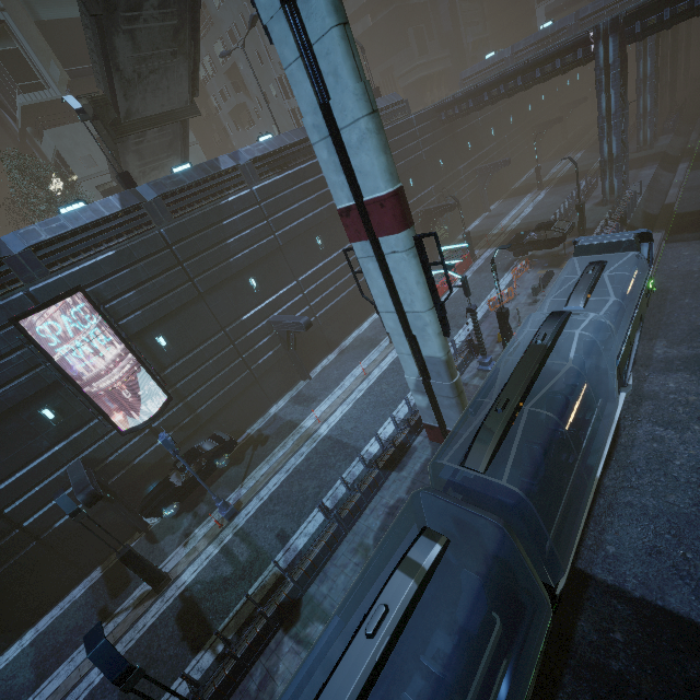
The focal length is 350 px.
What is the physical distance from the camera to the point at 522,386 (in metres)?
8.56

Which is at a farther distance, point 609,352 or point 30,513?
point 30,513

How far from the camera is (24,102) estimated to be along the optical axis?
2717 cm

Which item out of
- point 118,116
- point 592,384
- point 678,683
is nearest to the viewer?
point 678,683

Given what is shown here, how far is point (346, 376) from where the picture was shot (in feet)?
73.3

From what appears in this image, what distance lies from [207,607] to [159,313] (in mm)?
13031

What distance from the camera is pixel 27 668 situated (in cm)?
1364

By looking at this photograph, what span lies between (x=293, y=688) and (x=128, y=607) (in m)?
12.4

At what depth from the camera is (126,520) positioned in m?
17.1

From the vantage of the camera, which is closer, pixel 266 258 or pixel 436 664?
pixel 436 664

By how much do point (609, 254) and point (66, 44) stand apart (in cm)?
4007

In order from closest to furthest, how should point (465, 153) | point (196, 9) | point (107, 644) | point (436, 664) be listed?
point (436, 664) → point (107, 644) → point (196, 9) → point (465, 153)

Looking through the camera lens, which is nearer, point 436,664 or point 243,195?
point 436,664

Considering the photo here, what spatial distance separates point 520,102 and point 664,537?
5138 cm

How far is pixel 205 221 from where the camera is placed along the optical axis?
1883cm

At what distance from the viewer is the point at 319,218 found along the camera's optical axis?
78.9 ft

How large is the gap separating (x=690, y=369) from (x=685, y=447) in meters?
4.35

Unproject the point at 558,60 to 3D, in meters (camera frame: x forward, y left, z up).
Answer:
(24.97, -14.86, 20.64)

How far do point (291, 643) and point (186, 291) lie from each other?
15.9m

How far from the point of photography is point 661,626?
878 centimetres

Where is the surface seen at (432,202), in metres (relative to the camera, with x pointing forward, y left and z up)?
(32.94, -7.77, 13.84)

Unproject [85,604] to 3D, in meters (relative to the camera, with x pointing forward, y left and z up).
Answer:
(15.19, 11.46, -11.03)

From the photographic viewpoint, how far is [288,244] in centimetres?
2275
